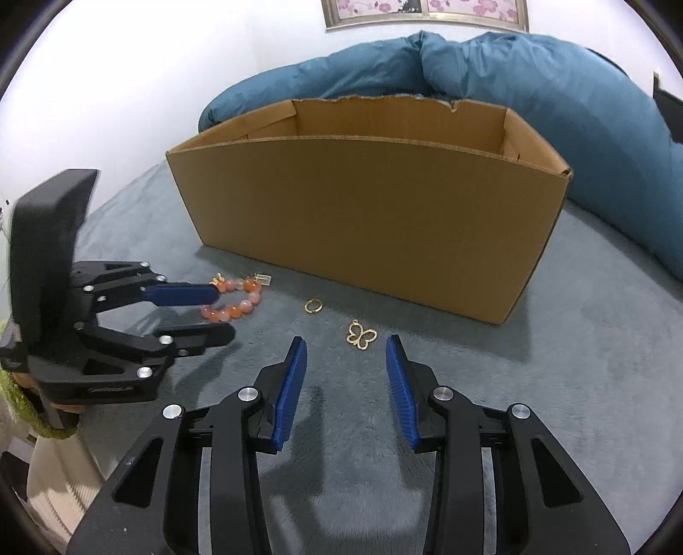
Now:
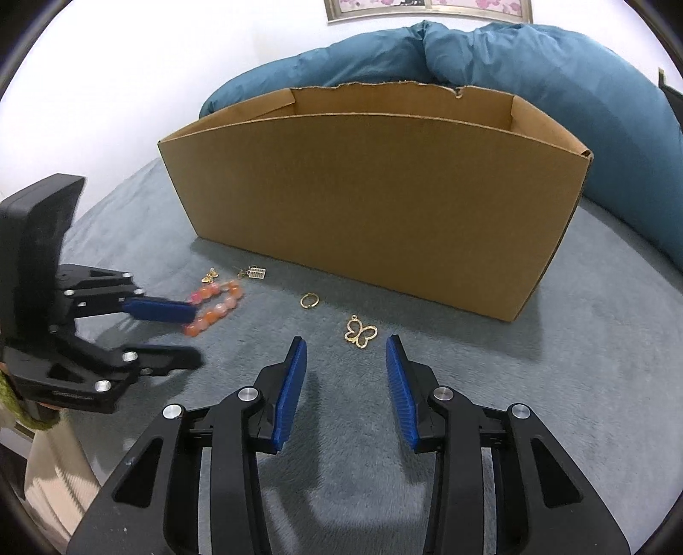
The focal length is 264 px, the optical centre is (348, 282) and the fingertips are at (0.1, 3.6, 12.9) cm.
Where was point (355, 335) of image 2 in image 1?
[356, 338]
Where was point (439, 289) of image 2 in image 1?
[433, 295]
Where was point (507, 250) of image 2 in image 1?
[494, 260]
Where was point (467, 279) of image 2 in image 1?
[459, 286]
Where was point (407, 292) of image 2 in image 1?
[404, 298]
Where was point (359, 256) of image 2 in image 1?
[360, 265]
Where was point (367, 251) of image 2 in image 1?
[367, 260]
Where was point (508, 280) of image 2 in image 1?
[496, 287]
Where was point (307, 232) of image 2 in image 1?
[311, 243]
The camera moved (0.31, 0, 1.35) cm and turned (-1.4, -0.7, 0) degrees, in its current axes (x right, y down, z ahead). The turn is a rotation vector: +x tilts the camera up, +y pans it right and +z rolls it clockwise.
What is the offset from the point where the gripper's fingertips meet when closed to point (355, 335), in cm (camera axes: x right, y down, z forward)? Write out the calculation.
In image 1: (356, 338)
Lens distortion: small
With the camera's turn undone = (356, 338) rotated by (1.4, 0.7, 0) degrees = (359, 331)
Parallax in x = 359 - 355 = 4 px, too small to triangulate
Depth ≈ 15.3 cm
Right of the camera = (x - centre x) × depth / focal length = (355 - 348) × 15.3 / 264 = 0.4 cm
Down from the camera = (y - centre y) × depth / focal length = (335 - 282) × 15.3 / 264 = 3.1 cm
From the fingertips = (right, down, depth) - fingertips = (0.4, 3.1, 15.3) - (0.1, 3.6, 12.9) = (0.3, -0.5, 2.4) cm
Between the fingers? no
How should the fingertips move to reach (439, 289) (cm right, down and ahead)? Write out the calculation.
In image 1: (433, 295)
Lens distortion: small
With the camera's turn undone = (433, 295) rotated by (1.4, 0.7, 0) degrees = (436, 289)
Parallax in x = 436 - 439 = -3 px, too small to triangulate
Depth ≈ 15.2 cm
Right of the camera ≈ 5.4 cm
Down from the camera ≈ 0.4 cm
From the fingertips = (right, down, depth) - fingertips = (5.4, 0.4, 15.2) - (0.1, 3.6, 12.9) = (5.3, -3.2, 2.3) cm
Between the fingers? no
